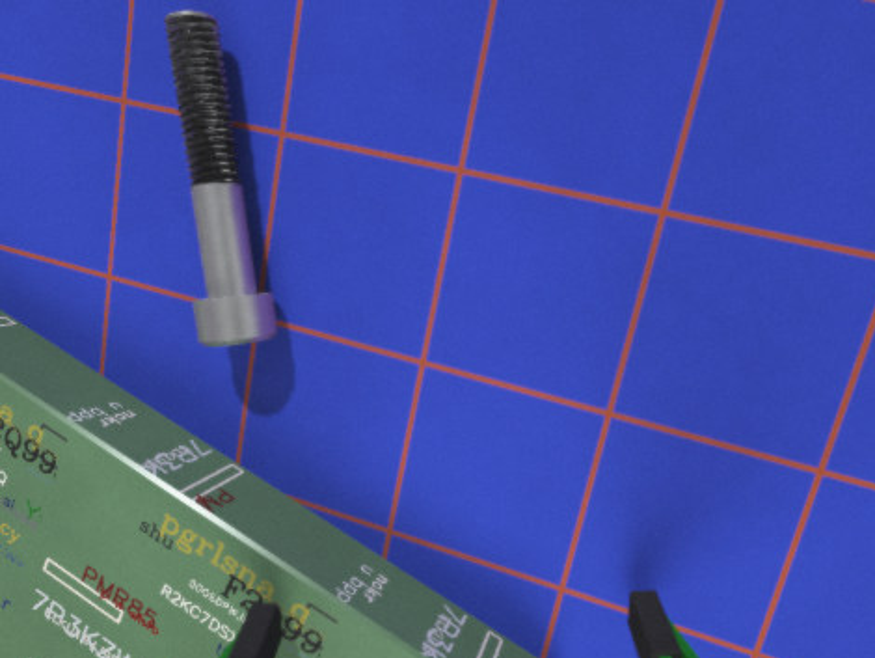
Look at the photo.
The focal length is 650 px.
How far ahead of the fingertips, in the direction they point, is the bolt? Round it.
About 3 centimetres
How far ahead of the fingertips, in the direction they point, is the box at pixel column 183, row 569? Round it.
About 1 centimetre
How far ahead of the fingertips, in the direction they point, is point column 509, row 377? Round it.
About 2 centimetres
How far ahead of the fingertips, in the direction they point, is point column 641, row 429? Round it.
About 1 centimetre
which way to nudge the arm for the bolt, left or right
Left
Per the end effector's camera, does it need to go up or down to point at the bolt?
Up
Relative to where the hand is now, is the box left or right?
Left
